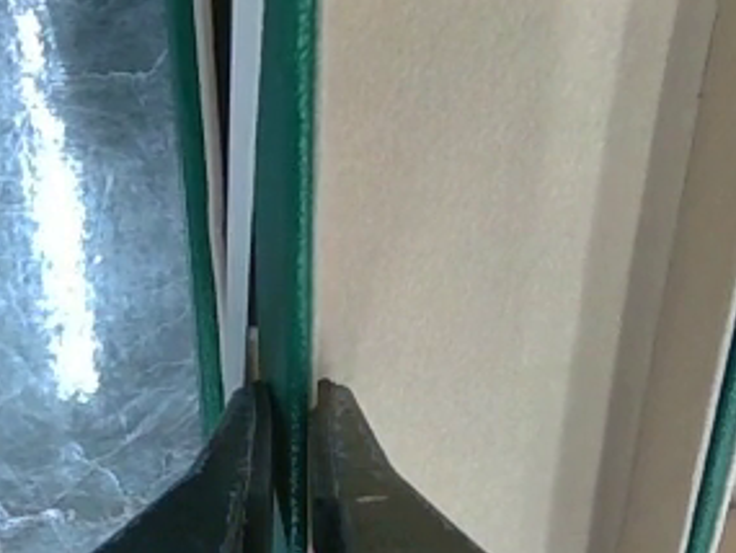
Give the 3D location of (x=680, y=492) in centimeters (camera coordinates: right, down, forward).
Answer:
(4.8, 3.3, 16.0)

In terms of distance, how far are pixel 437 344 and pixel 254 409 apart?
3.3 centimetres

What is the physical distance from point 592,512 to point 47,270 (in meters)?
0.126

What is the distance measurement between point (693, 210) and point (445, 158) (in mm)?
38

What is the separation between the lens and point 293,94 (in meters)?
0.112

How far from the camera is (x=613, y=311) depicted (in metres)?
0.155

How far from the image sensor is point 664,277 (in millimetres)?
155

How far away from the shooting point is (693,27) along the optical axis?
0.138m

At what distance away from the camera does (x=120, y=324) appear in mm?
230

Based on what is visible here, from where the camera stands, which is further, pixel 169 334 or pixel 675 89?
pixel 169 334

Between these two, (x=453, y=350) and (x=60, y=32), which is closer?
(x=453, y=350)

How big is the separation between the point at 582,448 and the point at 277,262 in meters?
0.067

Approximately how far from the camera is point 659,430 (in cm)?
16.2

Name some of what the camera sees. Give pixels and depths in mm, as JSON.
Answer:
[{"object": "green jewelry box", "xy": [287, 171], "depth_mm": 119}]

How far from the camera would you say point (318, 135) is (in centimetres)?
11.4

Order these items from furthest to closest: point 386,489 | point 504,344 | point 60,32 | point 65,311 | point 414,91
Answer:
point 65,311
point 60,32
point 504,344
point 414,91
point 386,489

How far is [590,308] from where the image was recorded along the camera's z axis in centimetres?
15.4

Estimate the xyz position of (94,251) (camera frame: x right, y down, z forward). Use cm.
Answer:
(-6.1, -0.5, 22.1)
